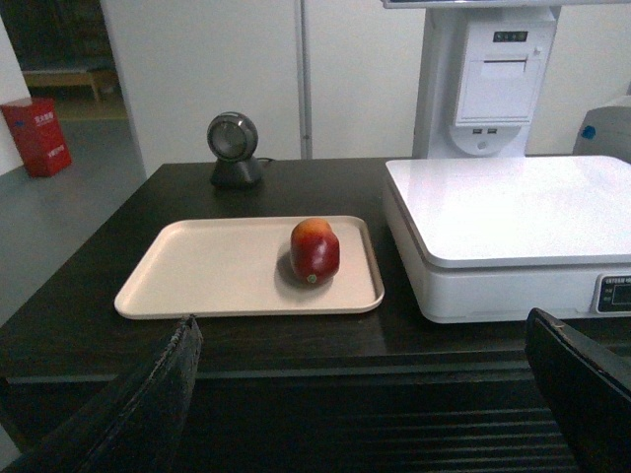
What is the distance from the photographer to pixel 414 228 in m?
0.422

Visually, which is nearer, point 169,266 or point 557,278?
point 557,278

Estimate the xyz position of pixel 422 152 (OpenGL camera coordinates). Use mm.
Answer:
(166, 162, -687)

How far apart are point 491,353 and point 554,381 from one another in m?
0.321

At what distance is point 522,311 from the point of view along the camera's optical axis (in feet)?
1.260

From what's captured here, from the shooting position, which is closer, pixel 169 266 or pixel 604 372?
pixel 604 372

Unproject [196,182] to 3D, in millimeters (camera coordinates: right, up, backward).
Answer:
(-252, 123, -774)

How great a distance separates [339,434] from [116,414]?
391mm

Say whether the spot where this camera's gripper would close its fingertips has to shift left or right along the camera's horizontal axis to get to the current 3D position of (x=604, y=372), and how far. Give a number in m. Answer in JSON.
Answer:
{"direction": "right", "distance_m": 0.043}

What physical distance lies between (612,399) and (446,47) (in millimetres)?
619

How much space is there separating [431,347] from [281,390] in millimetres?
151

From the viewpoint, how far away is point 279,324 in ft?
1.374

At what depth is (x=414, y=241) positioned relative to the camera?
424 millimetres

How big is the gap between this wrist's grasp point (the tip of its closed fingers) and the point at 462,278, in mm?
291

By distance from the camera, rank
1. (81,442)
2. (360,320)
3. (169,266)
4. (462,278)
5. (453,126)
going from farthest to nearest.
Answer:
(453,126)
(169,266)
(360,320)
(462,278)
(81,442)

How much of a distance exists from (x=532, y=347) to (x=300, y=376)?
1.023ft

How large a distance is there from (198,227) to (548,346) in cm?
57.2

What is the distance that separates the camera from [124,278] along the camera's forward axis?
497 millimetres

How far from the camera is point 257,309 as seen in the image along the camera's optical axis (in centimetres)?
42.4

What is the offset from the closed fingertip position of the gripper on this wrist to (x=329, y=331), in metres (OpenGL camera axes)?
(-0.005, -0.066, -0.308)

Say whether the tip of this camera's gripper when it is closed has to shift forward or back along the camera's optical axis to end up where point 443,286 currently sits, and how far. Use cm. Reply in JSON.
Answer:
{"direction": "forward", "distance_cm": 27.1}

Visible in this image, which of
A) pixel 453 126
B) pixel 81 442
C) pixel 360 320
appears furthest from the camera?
pixel 453 126

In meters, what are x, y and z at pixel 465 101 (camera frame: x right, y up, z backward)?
(0.208, 0.216, -0.591)

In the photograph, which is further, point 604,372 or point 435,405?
point 435,405

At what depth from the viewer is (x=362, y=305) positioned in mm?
425

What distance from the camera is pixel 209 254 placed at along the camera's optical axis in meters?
0.539

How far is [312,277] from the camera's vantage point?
0.439m
